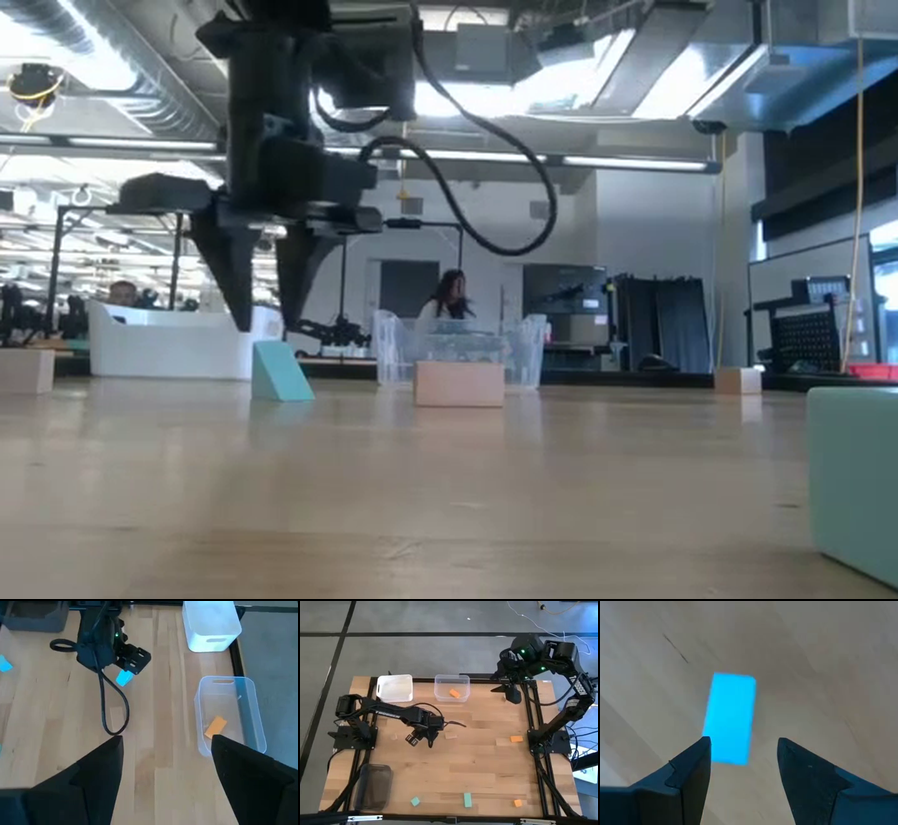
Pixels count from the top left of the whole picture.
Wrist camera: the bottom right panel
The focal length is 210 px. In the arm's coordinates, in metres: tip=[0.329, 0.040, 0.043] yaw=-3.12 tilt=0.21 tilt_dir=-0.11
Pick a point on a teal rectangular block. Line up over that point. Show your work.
Teal rectangular block: at (729, 718)
Going straight down, the gripper lands at: (750, 730)
Gap right in the image ~ -0.013 m
Gap up in the image ~ 0.006 m
Image right, in the arm's axes = (cos(yaw), sin(yaw)) = (cos(-3.12), sin(-3.12)) = (-1.000, -0.022)
Image up, in the arm's axes = (-sin(yaw), cos(yaw)) = (0.022, -1.000)
Move = gap right * image right + gap up * image up = -0.013 * (-1.000, -0.022) + 0.006 * (0.022, -1.000) = (0.013, -0.006) m
Target = tip + move = (0.329, 0.040) + (0.013, -0.006) = (0.342, 0.034) m
Distance to move = sqrt(0.013**2 + (-0.006)**2) = 0.014 m
Already lined up (within 0.02 m)? 0.014 < 0.02, so yes
